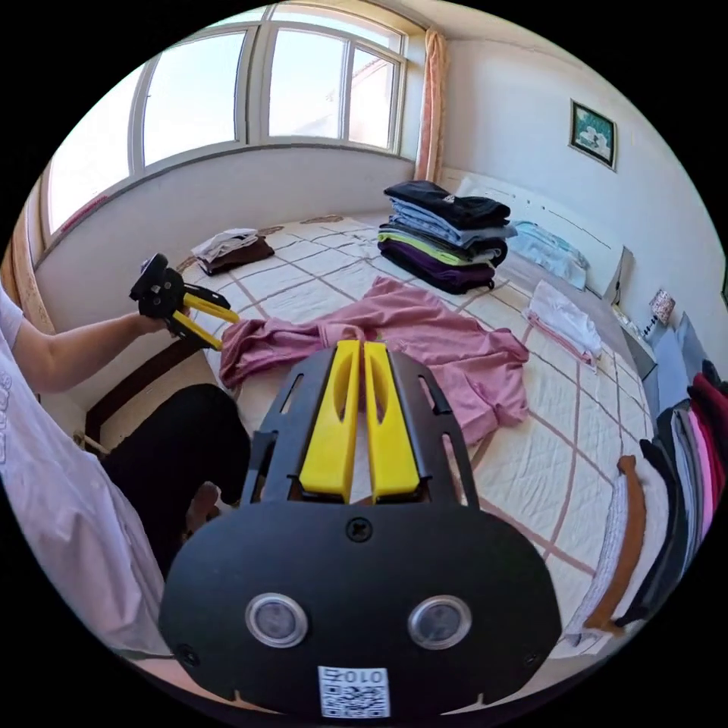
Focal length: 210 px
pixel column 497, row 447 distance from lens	10.8 in.
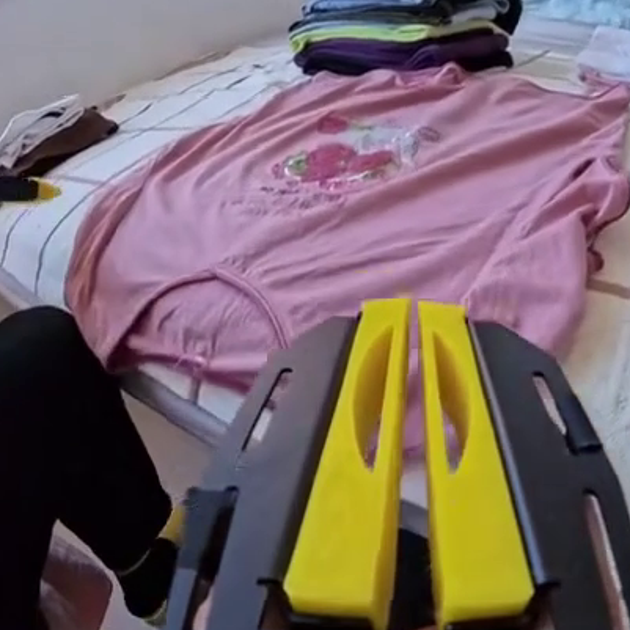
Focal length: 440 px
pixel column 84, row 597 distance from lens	20.3 in.
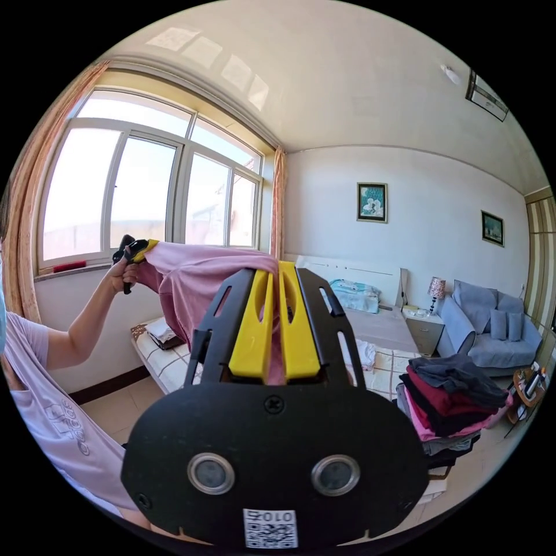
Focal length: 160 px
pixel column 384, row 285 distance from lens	79.1 in.
